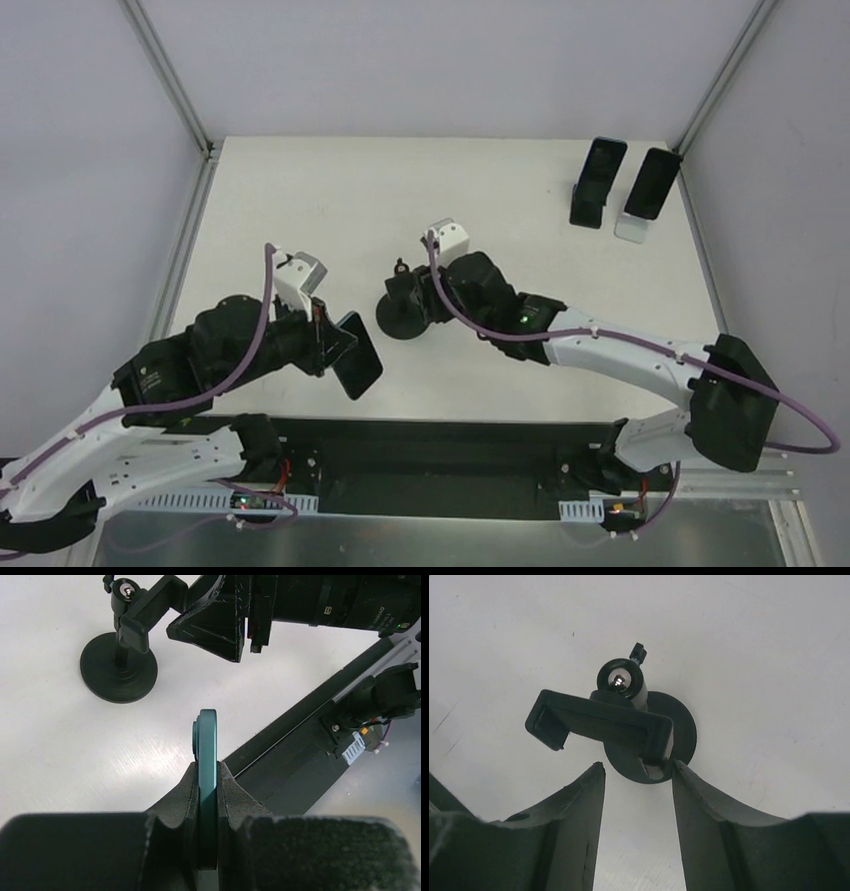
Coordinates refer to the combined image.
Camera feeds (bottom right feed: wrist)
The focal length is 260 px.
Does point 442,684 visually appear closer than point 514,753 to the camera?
No

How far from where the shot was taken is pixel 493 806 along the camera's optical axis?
328mm

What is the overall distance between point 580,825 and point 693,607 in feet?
1.116

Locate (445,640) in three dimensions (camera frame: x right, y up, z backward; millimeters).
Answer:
(-301, 148, -393)

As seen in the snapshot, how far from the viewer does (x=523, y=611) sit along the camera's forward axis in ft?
1.254

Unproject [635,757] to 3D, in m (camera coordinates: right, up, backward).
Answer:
(-0.005, -0.025, -0.303)

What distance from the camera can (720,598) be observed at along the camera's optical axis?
34.2cm

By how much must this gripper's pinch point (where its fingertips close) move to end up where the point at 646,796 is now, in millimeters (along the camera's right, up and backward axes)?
(9, -53, -154)

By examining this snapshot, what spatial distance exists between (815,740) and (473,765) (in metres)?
0.430

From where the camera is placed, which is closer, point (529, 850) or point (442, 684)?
point (529, 850)

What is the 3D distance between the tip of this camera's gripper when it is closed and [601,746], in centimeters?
18.0

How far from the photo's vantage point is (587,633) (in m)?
0.359

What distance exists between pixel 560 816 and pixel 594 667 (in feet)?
0.975

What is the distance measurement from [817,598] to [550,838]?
412 millimetres

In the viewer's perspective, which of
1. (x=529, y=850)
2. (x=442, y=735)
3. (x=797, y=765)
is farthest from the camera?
(x=442, y=735)

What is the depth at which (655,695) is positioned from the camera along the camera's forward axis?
0.315 meters

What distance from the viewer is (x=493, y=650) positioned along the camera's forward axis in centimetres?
37.6

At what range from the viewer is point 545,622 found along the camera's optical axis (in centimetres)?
37.3

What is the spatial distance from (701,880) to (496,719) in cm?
35.4

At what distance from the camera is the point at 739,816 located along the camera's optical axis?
0.072m

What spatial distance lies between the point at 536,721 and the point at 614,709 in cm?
4.1

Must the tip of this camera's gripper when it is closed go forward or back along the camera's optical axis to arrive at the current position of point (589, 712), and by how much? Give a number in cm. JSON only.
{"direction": "back", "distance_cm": 2.3}

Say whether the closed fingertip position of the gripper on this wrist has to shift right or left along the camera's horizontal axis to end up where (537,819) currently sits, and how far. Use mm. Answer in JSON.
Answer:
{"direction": "left", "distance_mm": 28}

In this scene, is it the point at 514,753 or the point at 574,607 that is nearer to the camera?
the point at 514,753

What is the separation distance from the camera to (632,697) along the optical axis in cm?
14.3

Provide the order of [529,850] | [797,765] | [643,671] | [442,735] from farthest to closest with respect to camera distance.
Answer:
[442,735]
[643,671]
[797,765]
[529,850]

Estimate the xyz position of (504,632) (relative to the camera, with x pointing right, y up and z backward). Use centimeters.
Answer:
(-20.3, 15.6, -38.0)
